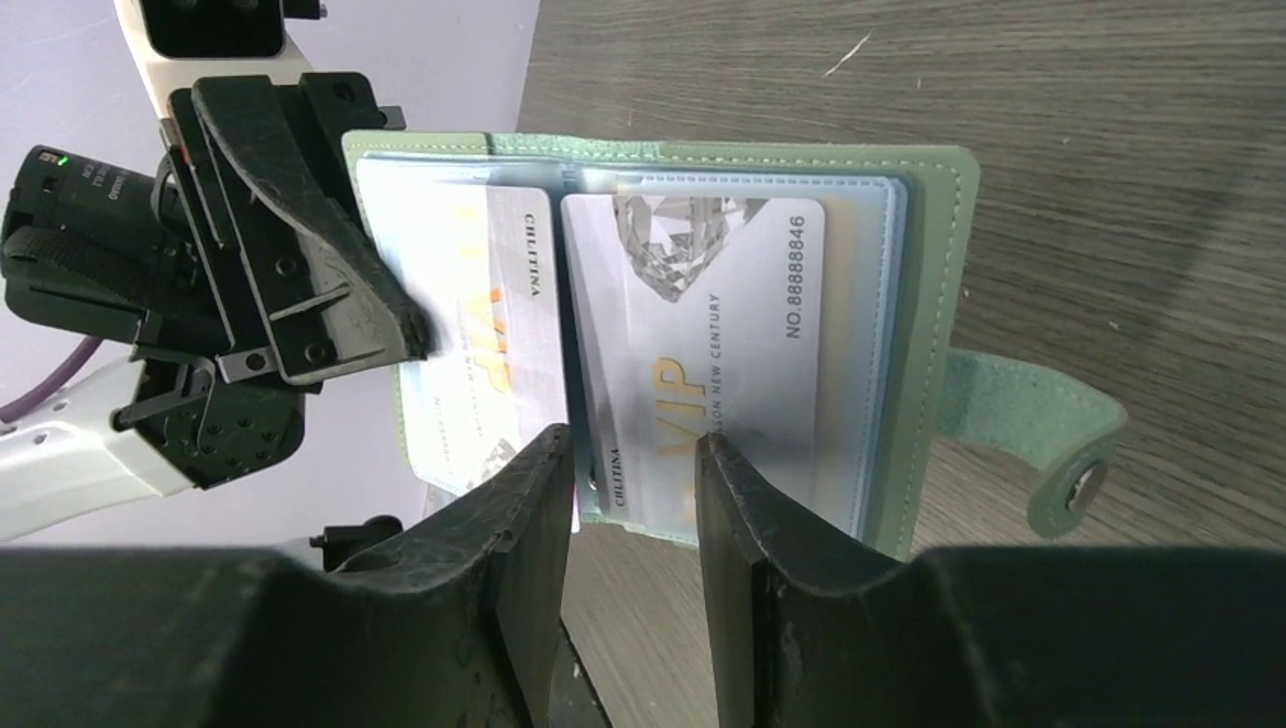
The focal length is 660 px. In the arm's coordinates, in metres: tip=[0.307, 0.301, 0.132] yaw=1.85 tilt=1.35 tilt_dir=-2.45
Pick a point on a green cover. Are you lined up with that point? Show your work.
Green cover: at (1015, 408)
Spot straight below the gripper: (633, 440)
Offset right in the image ≈ 0.056 m
Offset up in the image ≈ 0.004 m
Image right, in the arm's axes = (cos(yaw), sin(yaw)) = (cos(1.85), sin(1.85)) = (-0.276, 0.961)
Image up, in the arm's axes = (-sin(yaw), cos(yaw)) = (-0.961, -0.276)
Move = offset right · image right + offset up · image up = 0.056 · (-0.276, 0.961) + 0.004 · (-0.961, -0.276) = (-0.019, 0.053) m
Goal = tip + move = (0.307, 0.301) + (-0.019, 0.053) = (0.288, 0.354) m
Length of the move = √((-0.019)² + 0.053²) = 0.056 m
Lined up (within 0.02 m)? 0.056 ≥ 0.02, so no
